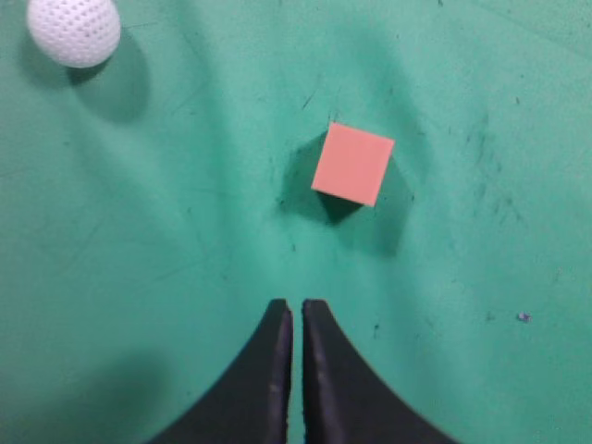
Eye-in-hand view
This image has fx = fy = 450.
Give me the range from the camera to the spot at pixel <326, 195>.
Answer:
It's 9.5 inches away.
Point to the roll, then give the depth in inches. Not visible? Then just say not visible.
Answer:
not visible
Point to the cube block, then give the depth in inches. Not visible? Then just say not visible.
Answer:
<351, 164>, 8.3 inches
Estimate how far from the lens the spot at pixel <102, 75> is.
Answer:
Somewhere near 9.7 inches.
